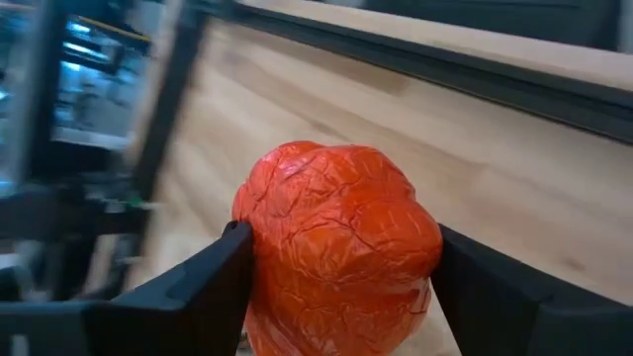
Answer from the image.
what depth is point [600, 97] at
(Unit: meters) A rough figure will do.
0.16 m
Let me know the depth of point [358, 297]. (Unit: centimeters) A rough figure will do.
8 cm
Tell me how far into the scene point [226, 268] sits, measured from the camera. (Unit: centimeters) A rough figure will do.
8 cm
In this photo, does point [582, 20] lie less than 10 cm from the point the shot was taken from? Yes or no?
no
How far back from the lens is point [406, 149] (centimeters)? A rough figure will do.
23 cm
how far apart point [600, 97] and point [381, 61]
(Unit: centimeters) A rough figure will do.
14 cm
